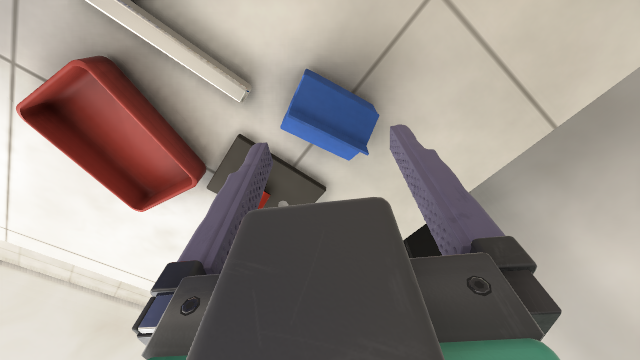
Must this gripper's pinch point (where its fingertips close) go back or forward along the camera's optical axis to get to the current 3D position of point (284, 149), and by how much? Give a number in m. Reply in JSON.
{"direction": "forward", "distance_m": 0.088}

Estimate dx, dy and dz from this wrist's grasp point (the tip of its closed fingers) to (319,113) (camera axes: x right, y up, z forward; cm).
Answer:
(-0.6, 2.8, 2.3)

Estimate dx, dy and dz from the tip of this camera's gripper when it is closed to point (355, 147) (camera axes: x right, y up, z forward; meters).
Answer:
(0.021, 0.001, 0.020)

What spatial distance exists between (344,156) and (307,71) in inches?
3.05

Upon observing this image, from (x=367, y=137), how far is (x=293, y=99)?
0.067m

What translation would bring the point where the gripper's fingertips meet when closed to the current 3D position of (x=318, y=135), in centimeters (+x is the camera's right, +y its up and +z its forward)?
(-0.7, 1.3, 3.7)

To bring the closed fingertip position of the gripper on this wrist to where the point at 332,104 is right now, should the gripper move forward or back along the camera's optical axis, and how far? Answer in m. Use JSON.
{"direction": "forward", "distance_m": 0.025}

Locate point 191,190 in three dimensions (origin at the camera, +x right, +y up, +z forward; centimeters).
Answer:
(-15.0, -1.2, 28.6)

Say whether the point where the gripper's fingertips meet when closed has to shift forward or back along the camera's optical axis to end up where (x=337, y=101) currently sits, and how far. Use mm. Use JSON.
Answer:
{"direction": "forward", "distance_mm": 25}

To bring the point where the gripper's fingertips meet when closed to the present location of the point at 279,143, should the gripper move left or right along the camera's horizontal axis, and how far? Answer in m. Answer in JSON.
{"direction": "left", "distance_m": 0.047}

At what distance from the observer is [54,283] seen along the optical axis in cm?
169.7

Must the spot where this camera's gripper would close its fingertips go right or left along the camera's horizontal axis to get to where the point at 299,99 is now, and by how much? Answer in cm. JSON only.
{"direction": "left", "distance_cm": 2.1}

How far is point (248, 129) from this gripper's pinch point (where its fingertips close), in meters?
0.111

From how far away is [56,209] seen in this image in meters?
0.304

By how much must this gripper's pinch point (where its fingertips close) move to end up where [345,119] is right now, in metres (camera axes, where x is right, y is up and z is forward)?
(0.014, 0.025, 0.028)

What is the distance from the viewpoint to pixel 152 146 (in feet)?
0.821

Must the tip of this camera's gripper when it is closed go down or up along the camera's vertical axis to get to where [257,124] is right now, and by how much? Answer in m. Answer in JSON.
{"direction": "up", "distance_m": 0.031}

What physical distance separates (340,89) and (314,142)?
0.159 feet

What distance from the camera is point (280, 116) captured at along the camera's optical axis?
0.773ft

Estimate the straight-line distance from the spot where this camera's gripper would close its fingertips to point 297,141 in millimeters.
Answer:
89
